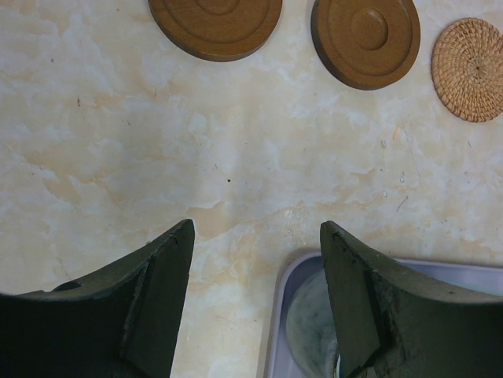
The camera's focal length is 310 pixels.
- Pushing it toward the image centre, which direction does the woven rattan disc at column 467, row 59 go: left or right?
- Left.
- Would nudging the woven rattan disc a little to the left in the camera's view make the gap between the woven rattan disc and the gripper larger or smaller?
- Smaller.
